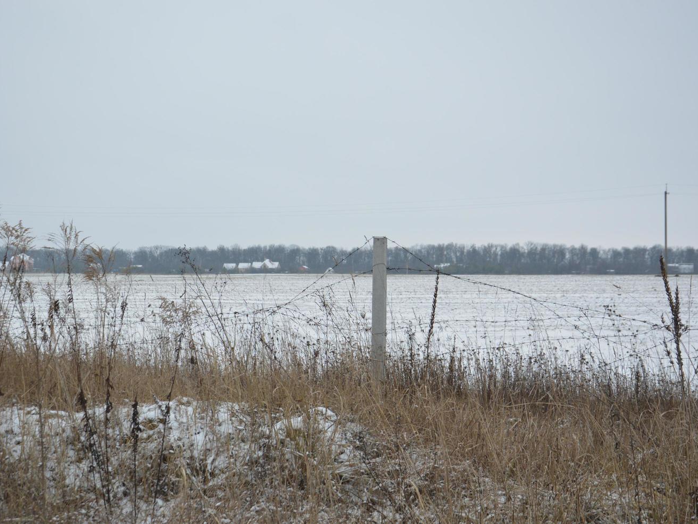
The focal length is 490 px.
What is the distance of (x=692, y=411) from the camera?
4.39 m

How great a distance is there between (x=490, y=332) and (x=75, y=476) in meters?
11.8

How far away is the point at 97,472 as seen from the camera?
316 centimetres

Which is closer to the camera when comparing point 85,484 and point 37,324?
point 85,484

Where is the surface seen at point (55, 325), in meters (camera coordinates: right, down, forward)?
(-3.45, 0.75, 5.84)

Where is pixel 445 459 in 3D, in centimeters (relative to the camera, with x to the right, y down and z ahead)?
(66, 133, 331)

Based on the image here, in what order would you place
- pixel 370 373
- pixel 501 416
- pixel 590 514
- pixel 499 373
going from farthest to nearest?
pixel 499 373, pixel 370 373, pixel 501 416, pixel 590 514

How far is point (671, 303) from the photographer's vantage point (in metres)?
3.56

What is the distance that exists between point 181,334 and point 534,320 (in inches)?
206

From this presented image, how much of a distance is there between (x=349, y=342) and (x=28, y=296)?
365 cm

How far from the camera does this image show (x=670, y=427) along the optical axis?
4.32m

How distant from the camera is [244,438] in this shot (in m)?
3.51

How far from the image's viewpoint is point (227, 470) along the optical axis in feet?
10.5

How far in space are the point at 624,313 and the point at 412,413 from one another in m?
19.2

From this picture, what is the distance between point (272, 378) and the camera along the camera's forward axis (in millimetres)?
4647

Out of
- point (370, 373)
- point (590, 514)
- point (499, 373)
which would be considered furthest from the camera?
point (499, 373)

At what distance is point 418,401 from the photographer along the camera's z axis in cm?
437

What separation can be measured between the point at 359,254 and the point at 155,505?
329 inches

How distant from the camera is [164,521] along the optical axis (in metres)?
2.68

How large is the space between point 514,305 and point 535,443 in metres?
20.5

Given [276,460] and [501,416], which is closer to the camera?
[276,460]

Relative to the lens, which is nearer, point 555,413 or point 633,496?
point 633,496

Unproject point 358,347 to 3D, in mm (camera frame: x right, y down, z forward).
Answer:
(109, 957, 5456)
